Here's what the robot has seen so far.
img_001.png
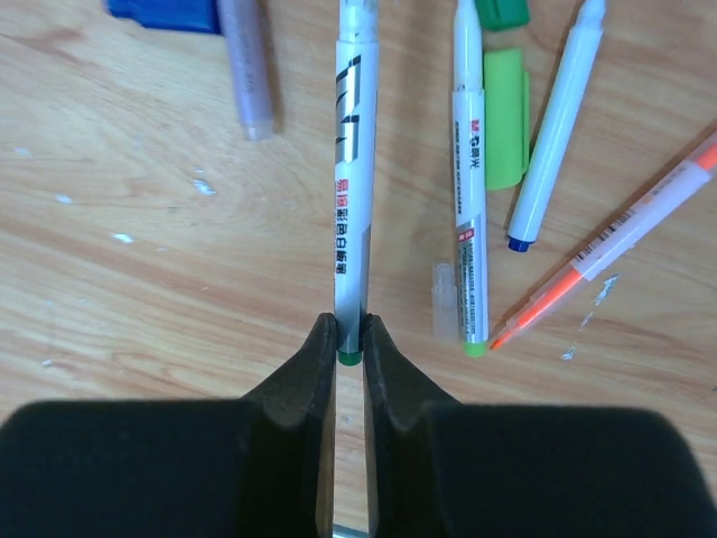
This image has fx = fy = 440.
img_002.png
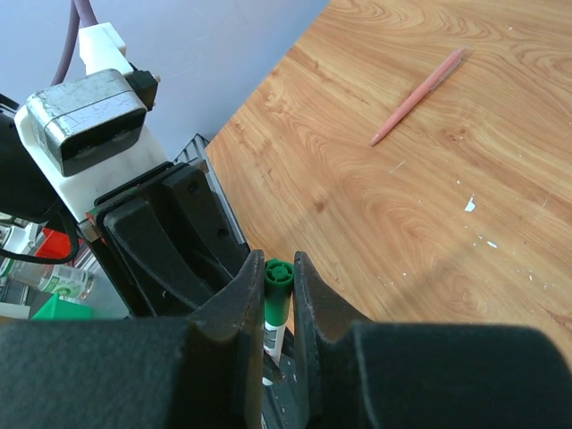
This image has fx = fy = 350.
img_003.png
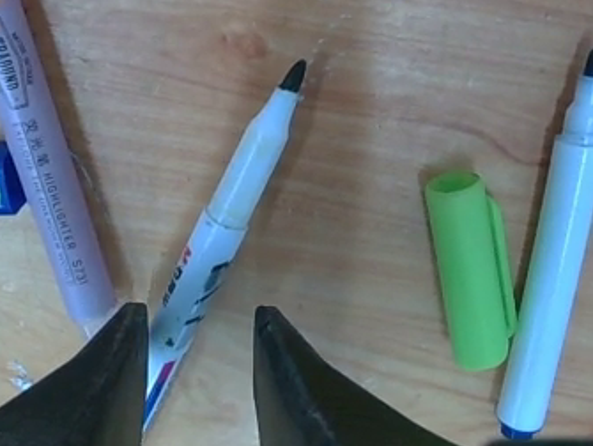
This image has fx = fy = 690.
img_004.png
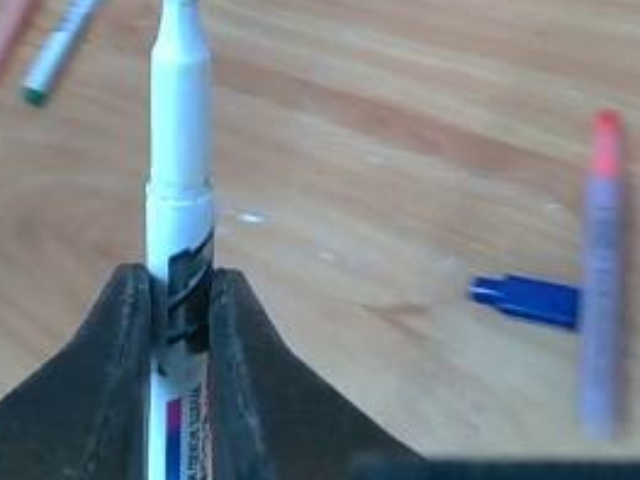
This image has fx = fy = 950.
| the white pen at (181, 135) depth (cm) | 12.7 |
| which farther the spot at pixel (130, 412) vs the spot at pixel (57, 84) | spot at pixel (57, 84) |
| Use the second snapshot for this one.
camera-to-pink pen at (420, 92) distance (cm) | 39.3 |
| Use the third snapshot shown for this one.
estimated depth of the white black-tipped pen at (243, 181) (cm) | 13.5 |
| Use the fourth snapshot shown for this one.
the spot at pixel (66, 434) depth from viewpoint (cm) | 8.2 |
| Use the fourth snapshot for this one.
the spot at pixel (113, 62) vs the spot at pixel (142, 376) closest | spot at pixel (142, 376) |
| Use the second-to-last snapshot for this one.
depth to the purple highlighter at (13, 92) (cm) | 12.3 |
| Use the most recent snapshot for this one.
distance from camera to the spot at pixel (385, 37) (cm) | 37.3 |
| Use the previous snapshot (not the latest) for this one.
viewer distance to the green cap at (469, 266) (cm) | 14.2 |
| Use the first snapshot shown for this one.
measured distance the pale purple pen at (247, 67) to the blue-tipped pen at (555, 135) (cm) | 9.9 |
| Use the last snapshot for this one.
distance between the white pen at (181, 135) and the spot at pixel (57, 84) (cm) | 34.2 |
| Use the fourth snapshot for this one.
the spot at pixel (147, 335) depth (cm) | 11.9 |
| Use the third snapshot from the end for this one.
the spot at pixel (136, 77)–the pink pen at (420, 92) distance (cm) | 32.9 |
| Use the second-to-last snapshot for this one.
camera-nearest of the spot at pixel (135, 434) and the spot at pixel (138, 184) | spot at pixel (135, 434) |
